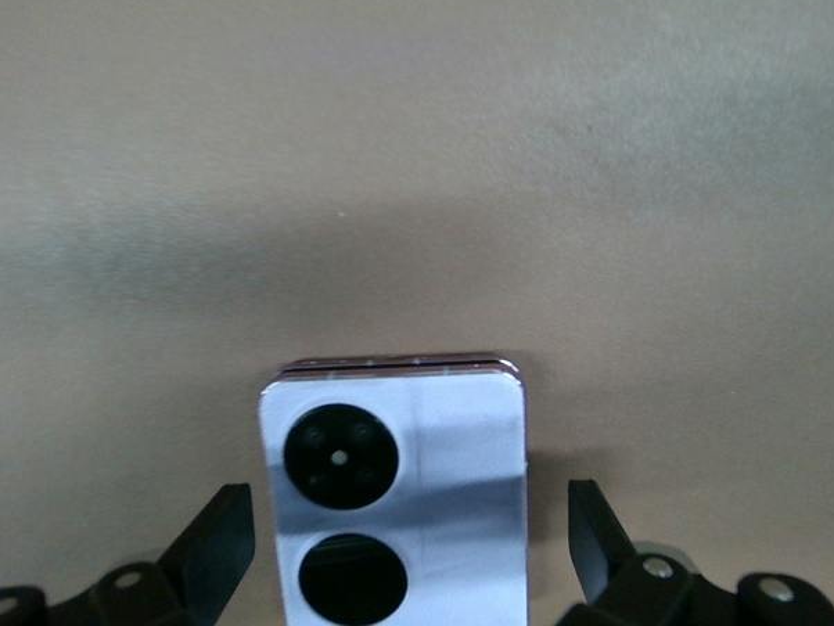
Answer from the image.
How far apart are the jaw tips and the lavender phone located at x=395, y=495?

From the fingertips, the distance to the lavender phone located at x=395, y=495 comes to 18 mm.

